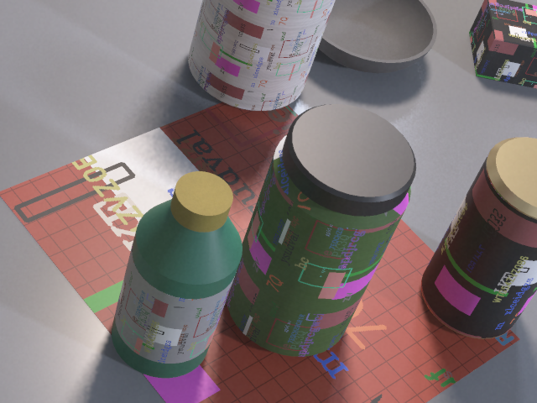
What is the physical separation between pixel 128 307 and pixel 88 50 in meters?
0.26

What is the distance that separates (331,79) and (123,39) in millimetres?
155

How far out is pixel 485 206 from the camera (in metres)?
0.69

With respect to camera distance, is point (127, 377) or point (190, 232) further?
point (127, 377)

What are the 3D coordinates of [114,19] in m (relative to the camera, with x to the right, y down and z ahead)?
(-0.112, -0.132, 0.876)

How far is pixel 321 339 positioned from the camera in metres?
0.70

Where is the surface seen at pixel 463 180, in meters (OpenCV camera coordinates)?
(0.138, -0.015, 0.853)

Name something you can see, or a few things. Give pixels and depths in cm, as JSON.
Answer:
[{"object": "bottle", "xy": [178, 279], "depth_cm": 61.7}, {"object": "can", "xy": [489, 247], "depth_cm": 69.8}]

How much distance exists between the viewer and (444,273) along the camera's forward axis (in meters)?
0.74

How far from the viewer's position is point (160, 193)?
0.77 meters

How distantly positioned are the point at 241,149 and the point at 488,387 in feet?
0.76

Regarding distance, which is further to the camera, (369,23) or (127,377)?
(369,23)

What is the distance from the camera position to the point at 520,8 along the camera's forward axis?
94.1 centimetres

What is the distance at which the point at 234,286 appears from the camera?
0.70m

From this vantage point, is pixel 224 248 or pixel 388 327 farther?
pixel 388 327

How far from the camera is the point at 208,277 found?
62.0 cm

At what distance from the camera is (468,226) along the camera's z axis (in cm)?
70.7

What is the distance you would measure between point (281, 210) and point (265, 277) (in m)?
0.05
